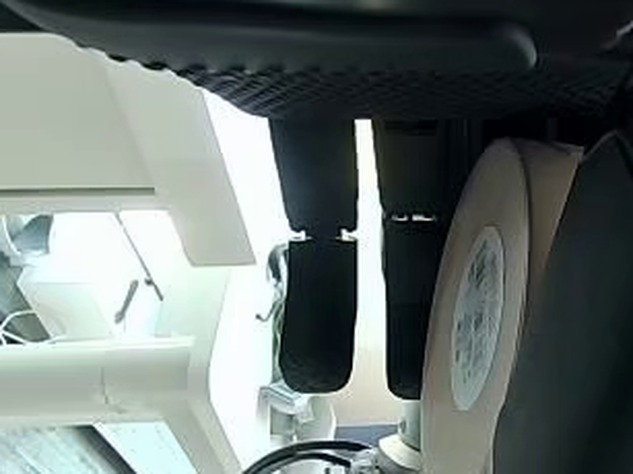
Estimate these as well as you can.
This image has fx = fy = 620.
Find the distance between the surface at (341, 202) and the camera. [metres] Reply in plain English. The camera is 0.157 metres from the surface at (341, 202).
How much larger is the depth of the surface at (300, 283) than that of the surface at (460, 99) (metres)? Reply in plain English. Something like 0.083 metres.
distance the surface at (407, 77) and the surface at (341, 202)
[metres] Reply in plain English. Roughly 0.084 metres in a straight line.
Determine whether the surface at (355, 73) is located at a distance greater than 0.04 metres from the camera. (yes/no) yes
